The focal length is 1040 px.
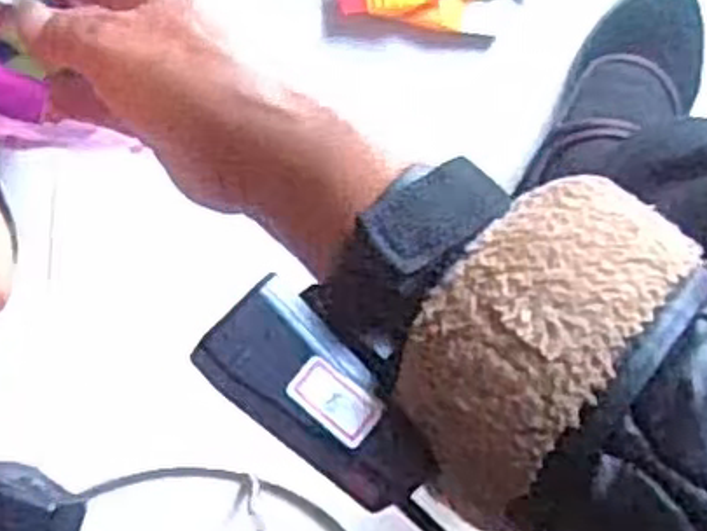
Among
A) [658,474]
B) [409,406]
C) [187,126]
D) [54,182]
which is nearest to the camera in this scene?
[658,474]

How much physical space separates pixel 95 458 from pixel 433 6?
0.357 meters

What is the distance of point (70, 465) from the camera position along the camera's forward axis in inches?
25.25

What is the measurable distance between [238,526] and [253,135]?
1.483ft

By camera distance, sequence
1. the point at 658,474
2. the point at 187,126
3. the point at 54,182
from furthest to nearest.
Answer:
the point at 54,182
the point at 187,126
the point at 658,474

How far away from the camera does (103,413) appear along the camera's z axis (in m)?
0.655

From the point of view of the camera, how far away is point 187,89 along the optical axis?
12.04 inches

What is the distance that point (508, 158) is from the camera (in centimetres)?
69.8

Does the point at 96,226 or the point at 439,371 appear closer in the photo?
the point at 439,371

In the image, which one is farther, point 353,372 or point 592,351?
point 353,372

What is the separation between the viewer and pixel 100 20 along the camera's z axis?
318 mm

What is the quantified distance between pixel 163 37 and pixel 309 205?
0.069m

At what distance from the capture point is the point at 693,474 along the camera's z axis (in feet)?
0.817

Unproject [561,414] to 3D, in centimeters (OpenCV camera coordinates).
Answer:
(4.8, 3.5, 26.0)

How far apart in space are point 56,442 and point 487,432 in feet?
1.418

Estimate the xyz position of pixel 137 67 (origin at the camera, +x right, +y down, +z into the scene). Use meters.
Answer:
(-0.066, -0.061, 0.310)

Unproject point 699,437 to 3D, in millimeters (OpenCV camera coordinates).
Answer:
(76, 37, 250)

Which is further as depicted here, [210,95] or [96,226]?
[96,226]

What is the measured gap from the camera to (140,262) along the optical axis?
66.4 cm

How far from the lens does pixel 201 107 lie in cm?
30.7

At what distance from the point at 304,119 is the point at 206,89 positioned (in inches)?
1.25

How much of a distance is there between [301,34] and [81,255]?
0.656ft

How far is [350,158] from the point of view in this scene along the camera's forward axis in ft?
0.973
